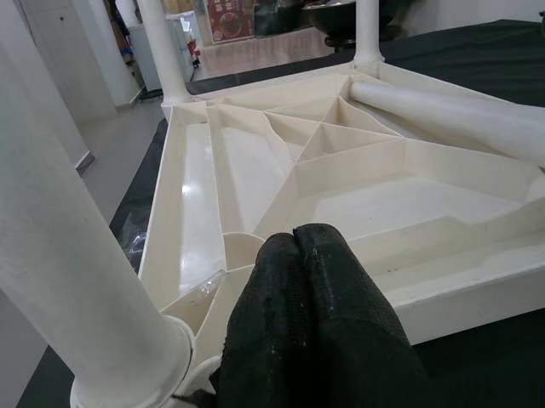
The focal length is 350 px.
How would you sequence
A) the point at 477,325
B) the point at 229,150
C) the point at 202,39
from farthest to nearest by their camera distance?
the point at 202,39, the point at 229,150, the point at 477,325

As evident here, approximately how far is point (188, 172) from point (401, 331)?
1.068 feet

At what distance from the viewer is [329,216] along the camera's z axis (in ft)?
0.807

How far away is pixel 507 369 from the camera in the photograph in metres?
0.155

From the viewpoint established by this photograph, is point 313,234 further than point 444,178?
No

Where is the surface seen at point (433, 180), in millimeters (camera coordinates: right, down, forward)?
(122, -17, 263)

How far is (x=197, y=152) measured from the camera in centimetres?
40.3

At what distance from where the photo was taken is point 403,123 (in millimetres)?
385

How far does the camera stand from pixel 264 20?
119.6 centimetres

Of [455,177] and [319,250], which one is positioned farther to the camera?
[455,177]

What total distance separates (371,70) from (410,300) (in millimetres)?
448

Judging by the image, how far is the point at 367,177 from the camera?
276 millimetres

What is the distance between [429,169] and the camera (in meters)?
0.266

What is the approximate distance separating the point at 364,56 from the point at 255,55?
799 millimetres

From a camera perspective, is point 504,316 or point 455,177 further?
point 455,177

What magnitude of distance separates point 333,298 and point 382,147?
22.7cm

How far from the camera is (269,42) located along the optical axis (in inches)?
48.44

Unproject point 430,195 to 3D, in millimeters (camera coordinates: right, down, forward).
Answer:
(113, -5, 248)

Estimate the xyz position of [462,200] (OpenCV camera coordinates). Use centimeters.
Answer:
(13.2, -0.2, 23.9)

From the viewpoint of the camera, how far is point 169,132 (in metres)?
0.411

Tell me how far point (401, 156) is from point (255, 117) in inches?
7.82

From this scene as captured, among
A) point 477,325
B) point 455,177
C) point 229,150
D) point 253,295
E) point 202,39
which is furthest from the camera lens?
point 202,39
